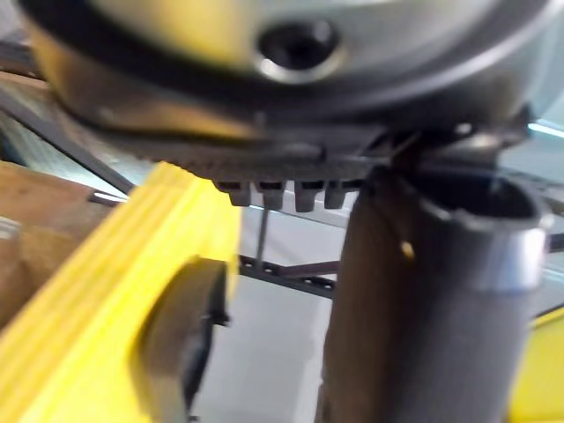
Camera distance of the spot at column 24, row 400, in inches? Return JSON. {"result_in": 5.4}
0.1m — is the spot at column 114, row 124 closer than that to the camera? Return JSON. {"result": true}
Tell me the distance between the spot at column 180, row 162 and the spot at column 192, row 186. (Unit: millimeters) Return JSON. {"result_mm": 196}
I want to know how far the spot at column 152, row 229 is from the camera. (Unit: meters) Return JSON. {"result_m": 0.209}
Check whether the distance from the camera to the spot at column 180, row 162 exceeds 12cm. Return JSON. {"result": false}
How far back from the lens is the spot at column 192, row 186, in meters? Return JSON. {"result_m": 0.247}
